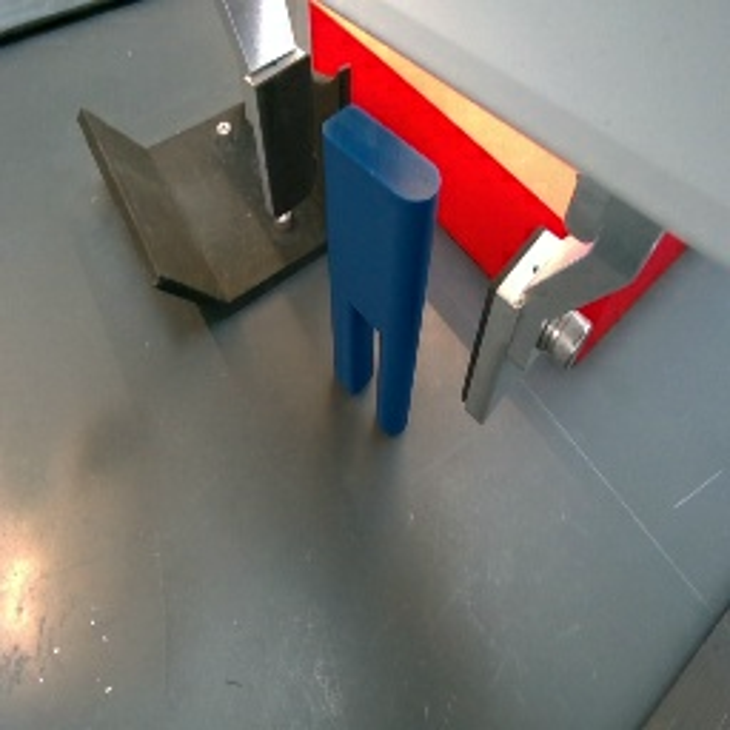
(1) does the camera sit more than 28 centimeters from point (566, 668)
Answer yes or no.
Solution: No.
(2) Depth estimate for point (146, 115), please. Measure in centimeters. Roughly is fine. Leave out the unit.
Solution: 31
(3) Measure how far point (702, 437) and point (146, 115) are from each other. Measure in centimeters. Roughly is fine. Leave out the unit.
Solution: 36
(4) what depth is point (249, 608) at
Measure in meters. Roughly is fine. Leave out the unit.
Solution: 0.17
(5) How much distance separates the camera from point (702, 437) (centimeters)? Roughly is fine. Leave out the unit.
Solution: 20
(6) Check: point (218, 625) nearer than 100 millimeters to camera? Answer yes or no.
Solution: No.
